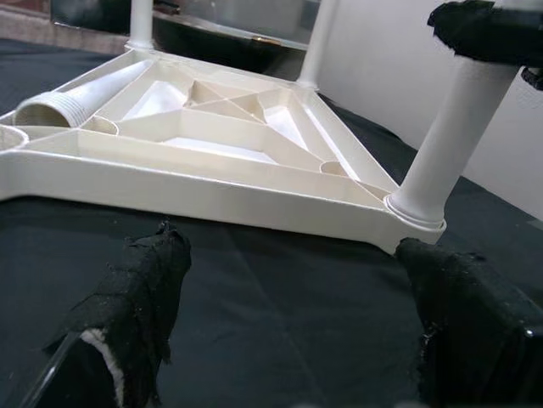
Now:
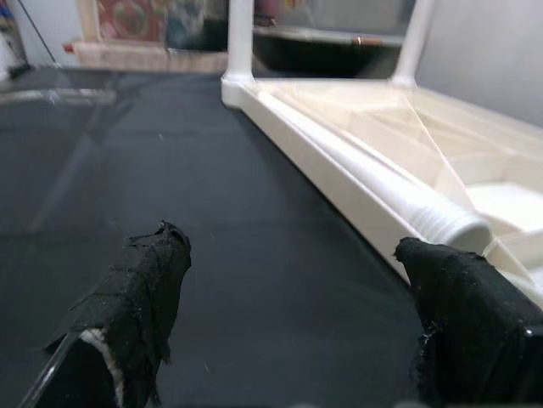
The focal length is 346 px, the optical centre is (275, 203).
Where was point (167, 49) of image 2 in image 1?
[53, 23]
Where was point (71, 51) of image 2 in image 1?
out of view
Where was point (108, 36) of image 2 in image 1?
out of view
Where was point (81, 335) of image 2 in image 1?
on the gripper
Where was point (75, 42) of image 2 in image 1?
out of view
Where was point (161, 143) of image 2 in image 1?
hidden
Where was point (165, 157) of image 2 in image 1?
hidden
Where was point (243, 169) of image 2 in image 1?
hidden
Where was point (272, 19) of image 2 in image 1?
[177, 8]
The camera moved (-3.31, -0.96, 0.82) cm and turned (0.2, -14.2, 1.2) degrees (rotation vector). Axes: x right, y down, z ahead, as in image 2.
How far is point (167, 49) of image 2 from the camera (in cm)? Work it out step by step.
Same point in image 1: (53, 23)
Lens distortion: small
Corrected for the turn = (53, 23) rotated by (-0.2, 14.2, -1.2) degrees = (156, 48)
Shift in x = 156 - 167 = -11 px
Pixels from centre = 156 - 275 = -119 px
Depth = (focal length · move right - pixels from centre · move ahead) / shift = (346 · (-3.31) - (-119) · 0.82) / (-11) = (-1145.26 - (-97.58)) / (-11) = -1047.68 / (-11) = 95.2 cm
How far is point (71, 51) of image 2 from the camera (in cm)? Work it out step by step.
Same point in image 1: out of view, so can't triangulate
Estimated depth ≈ 89.5 cm
